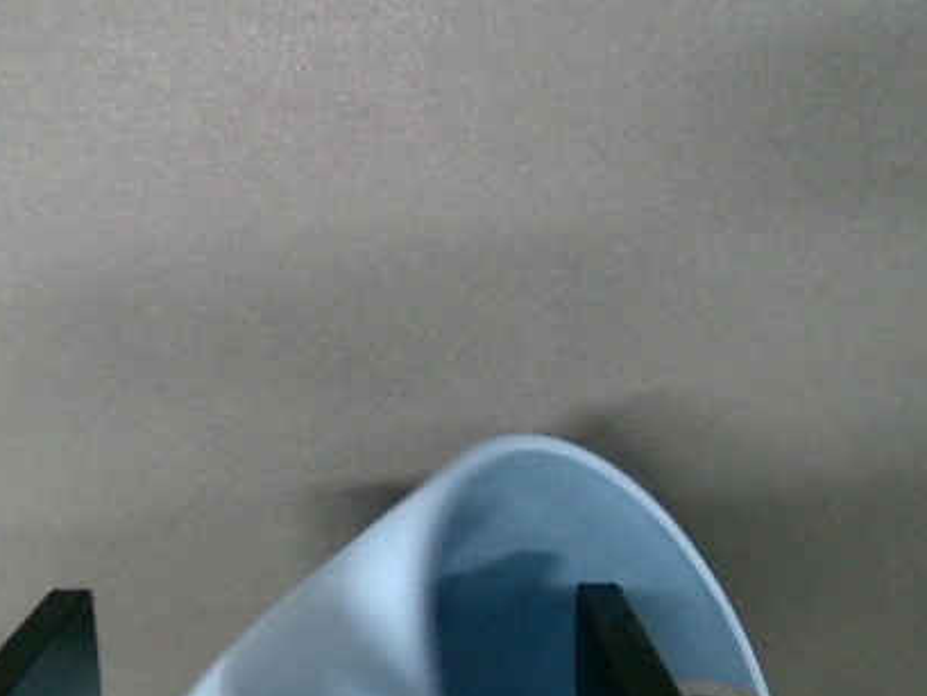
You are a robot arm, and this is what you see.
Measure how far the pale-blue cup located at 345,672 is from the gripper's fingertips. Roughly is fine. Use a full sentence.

From the end effector fingertips to the pale-blue cup located at 345,672 it is 2 in.

